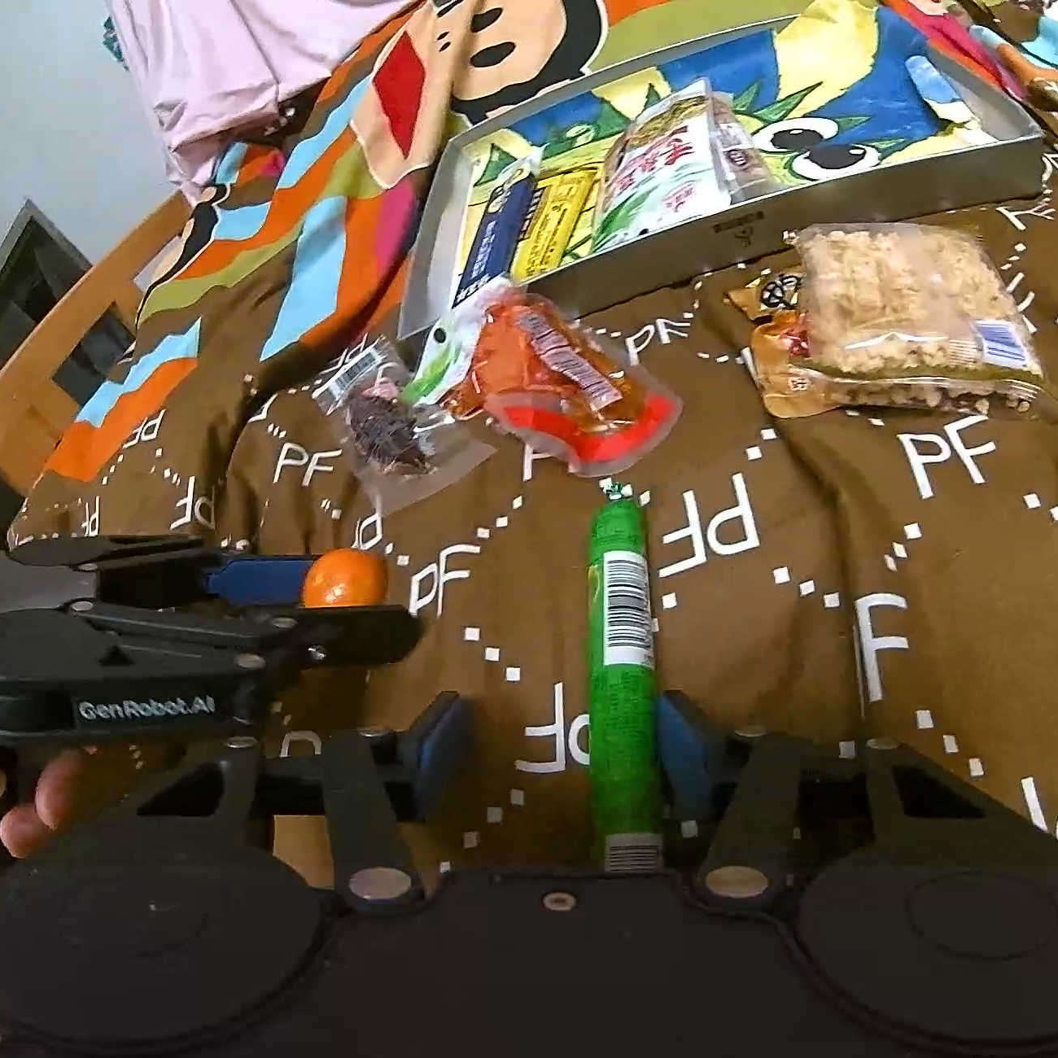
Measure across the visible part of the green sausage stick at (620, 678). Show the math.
True size ≈ 1.7 cm
Opposite edges: (590, 679), (657, 677)
Size in the image = sqrt((657 - 590)^2 + (679 - 677)^2) = 67 px
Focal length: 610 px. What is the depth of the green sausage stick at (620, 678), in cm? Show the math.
Distance = focal length * true size / size in the image = 610 * 1.7 / 67 = 15.5 cm
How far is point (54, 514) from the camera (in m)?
0.318
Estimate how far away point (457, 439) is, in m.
0.244
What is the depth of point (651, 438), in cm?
20.6
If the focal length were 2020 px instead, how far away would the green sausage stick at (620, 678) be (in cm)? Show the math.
Distance = focal length * true size / size in the image = 2020 * 1.7 / 67 = 51.3 cm
